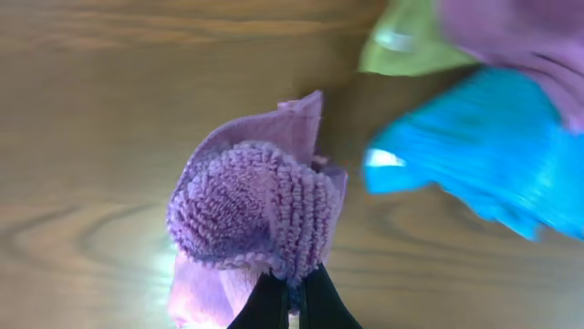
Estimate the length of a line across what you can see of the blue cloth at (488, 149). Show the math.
Actual span ~ 13.9 cm
Opposite edges: (471, 209), (511, 70)
Span in the image = sqrt((511 - 471)**2 + (209 - 70)**2) = 145 px
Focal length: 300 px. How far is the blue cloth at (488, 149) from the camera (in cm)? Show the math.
Depth = focal length * actual span / span in the image = 300 * 13.9 / 145 = 28.8 cm
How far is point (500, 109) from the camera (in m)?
0.280
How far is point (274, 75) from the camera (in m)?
0.321
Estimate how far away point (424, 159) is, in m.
0.282
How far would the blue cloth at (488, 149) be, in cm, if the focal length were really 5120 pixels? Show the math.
Depth = focal length * actual span / span in the image = 5120 * 13.9 / 145 = 490.8 cm
